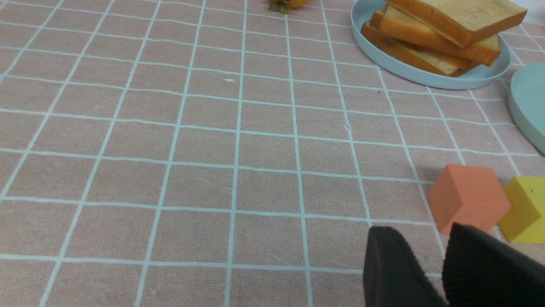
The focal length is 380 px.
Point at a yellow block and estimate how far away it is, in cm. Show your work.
Location: (526, 208)
Edge pixels: (521, 175), (521, 243)
Size in pixels = 243 − 175 = 68 px
True size ≈ 4.5 cm
Distance = focal length × true size / size in pixels = 380 × 4.5 / 68 = 25.1 cm
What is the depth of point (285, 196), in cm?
25.5
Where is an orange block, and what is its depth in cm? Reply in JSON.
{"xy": [466, 198], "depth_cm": 23.5}
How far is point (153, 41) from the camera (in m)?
0.36
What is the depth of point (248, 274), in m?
0.21
